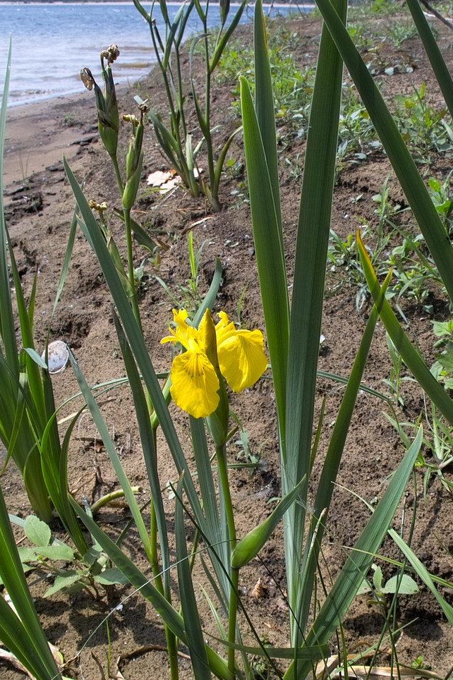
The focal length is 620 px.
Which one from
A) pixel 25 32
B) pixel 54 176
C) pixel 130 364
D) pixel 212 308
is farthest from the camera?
pixel 25 32

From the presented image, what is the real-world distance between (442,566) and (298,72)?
11.2 feet

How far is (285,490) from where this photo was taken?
0.71 m

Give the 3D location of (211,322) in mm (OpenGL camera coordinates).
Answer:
(-14, 16, -569)

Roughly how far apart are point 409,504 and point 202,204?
189 cm

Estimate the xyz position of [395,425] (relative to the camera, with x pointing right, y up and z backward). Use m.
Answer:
(0.35, -0.18, -1.29)

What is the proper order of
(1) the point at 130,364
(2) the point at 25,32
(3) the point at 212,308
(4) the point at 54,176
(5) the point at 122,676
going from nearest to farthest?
(1) the point at 130,364 < (5) the point at 122,676 < (3) the point at 212,308 < (4) the point at 54,176 < (2) the point at 25,32

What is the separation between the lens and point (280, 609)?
1.08m

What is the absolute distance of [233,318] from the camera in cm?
184

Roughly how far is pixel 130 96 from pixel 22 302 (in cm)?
597

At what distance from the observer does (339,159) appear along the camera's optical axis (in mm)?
2411

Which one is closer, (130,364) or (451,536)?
(130,364)

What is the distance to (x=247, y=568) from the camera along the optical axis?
1.19m

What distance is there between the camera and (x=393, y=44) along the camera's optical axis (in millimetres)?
4752

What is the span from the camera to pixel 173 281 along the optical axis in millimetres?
2217

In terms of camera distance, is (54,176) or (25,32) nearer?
(54,176)

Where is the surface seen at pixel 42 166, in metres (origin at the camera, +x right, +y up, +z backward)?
(-1.37, 1.29, -4.78)

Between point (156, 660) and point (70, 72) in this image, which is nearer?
point (156, 660)

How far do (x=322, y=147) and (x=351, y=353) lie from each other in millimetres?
1055

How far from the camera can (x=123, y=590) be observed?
115 cm

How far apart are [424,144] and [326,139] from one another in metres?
1.94

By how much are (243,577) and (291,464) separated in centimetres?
57

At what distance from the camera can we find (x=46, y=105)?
812 centimetres
